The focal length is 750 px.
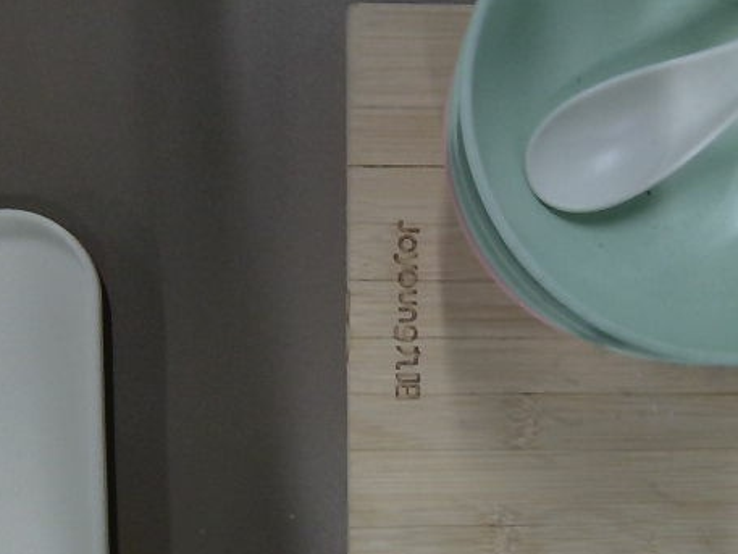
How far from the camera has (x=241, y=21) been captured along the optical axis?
305 millimetres

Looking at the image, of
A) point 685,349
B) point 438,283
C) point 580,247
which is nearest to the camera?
point 685,349

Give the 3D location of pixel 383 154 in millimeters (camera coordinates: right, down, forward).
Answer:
(6, -48, 292)

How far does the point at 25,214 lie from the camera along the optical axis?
304 millimetres

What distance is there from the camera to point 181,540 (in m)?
0.310

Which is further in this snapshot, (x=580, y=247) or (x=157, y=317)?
(x=157, y=317)

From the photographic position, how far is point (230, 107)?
0.306 m

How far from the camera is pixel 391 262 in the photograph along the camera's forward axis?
0.962 ft

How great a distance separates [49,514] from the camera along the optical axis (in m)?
0.310

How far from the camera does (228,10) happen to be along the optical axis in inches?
12.01

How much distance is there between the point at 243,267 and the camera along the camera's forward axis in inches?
12.08

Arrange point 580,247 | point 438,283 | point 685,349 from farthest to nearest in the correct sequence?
1. point 438,283
2. point 580,247
3. point 685,349

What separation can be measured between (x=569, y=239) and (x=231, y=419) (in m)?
0.158

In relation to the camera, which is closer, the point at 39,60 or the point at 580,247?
the point at 580,247

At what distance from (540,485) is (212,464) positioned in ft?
0.437

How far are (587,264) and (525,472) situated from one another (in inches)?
4.20

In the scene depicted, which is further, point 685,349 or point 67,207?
point 67,207

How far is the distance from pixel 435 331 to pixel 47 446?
164 millimetres

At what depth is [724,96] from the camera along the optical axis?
21.4cm

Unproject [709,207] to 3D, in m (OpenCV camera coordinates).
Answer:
(0.110, -0.022, 0.237)

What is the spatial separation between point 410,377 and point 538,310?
87 mm

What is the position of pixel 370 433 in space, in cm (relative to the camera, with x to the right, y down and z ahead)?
(0.1, 6.2, 29.6)

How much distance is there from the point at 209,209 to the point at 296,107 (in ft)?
0.179
